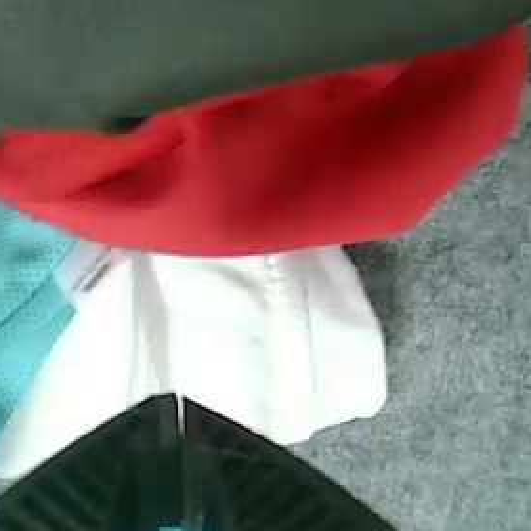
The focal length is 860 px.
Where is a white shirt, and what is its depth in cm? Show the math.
Position in the image: (233, 339)
Edge pixels: (42, 369), (377, 323)
Apparent span = sqrt((377 - 42)^2 + (369 - 323)^2) = 338 px
True span: about 7.7 cm
Distance = focal length * true span / apparent span = 860 * 7.7 / 338 = 19.6 cm
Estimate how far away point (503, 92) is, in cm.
18.5
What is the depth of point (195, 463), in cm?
11.8
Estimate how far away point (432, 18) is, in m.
0.131
